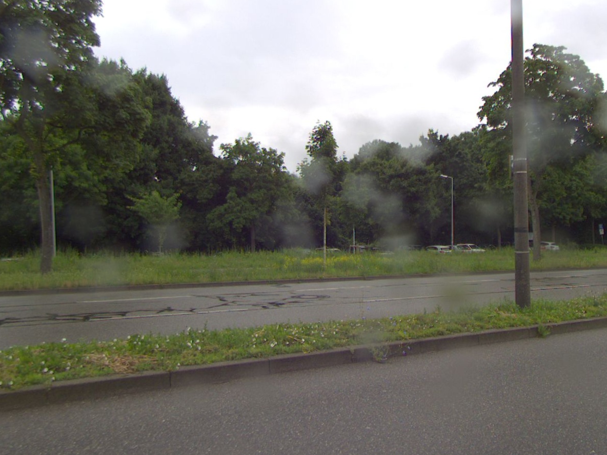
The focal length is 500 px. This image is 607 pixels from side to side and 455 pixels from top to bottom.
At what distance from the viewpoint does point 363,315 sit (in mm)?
6785

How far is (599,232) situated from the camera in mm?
74243

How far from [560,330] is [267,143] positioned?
33793 millimetres

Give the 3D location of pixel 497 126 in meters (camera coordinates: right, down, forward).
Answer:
(11.60, -5.82, 29.82)

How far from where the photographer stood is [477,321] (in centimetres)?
695

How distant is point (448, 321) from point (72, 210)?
35.1 meters

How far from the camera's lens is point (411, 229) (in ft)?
186

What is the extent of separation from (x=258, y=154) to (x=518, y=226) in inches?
1261

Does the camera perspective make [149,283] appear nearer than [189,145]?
Yes

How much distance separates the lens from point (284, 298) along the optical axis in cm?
1113

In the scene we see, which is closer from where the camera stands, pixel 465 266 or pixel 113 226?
pixel 465 266

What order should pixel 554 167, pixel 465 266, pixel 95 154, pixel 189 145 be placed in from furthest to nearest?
pixel 189 145 → pixel 554 167 → pixel 465 266 → pixel 95 154

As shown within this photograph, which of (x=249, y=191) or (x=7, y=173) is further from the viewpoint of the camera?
(x=249, y=191)

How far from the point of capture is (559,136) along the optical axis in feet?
93.3

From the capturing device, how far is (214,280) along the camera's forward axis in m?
17.4

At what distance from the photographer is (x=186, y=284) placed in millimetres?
16587

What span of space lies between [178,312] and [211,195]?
34.7 m

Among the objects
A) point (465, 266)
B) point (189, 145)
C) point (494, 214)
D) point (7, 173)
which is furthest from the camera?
point (494, 214)

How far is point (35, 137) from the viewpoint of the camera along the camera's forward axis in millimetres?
16459

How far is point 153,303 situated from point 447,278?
10.2 m

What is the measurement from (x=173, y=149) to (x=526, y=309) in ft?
121

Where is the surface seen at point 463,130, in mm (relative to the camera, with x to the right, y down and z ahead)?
(24121, -14063, 75213)

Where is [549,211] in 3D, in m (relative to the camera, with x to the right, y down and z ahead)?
(28.97, -1.83, 58.42)
